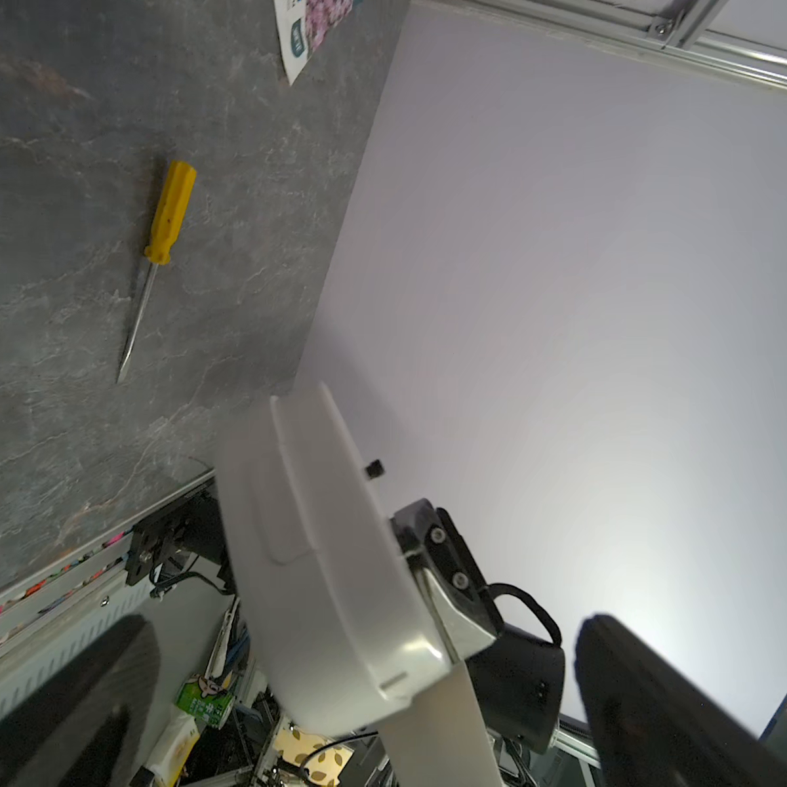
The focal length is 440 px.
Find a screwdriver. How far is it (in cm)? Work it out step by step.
Location: (180, 176)
Edges: (120, 383), (185, 162)
Apparent size = sqrt((185 - 120)^2 + (383 - 162)^2) = 230 px
Real size ≈ 16.0 cm
Distance = focal length * real size / apparent size = 440 * 16.0 / 230 = 30.6 cm
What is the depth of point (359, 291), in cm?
74.7
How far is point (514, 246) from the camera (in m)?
0.711
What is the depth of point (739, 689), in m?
0.734
